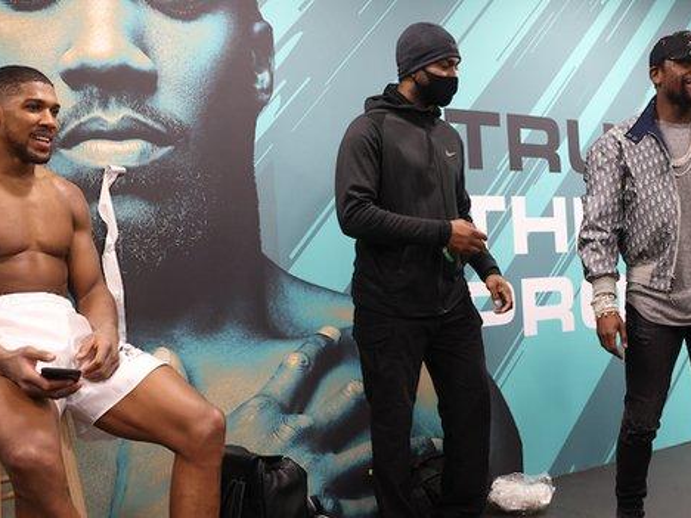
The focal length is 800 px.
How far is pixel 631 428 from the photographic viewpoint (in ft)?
7.56

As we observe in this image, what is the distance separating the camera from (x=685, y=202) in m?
2.35

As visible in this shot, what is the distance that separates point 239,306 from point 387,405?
2.18 feet

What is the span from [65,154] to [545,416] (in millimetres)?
2205

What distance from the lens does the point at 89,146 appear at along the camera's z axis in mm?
2456

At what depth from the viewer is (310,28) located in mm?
2882

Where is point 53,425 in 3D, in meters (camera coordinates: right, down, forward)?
(-0.64, 0.37, 1.74)

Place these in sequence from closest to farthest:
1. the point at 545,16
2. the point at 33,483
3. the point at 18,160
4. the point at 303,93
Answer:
1. the point at 33,483
2. the point at 18,160
3. the point at 303,93
4. the point at 545,16

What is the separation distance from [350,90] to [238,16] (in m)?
0.50

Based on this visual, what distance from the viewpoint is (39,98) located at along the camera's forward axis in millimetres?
1949

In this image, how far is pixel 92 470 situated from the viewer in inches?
95.6

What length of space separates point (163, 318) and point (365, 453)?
913 mm

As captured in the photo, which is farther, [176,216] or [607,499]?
[607,499]

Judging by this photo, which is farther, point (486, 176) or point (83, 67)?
point (486, 176)

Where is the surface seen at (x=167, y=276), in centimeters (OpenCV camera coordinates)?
(-57, 6, 257)

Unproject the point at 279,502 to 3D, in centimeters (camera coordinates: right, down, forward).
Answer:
(-18, 67, 220)

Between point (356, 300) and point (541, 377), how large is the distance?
1.37 meters

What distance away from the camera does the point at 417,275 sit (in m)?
2.31

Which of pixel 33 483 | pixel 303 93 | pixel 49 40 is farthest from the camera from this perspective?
pixel 303 93

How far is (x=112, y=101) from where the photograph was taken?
2.49m

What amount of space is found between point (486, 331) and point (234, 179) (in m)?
1.24

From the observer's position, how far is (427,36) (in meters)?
2.36

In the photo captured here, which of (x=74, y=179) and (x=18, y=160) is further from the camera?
(x=74, y=179)
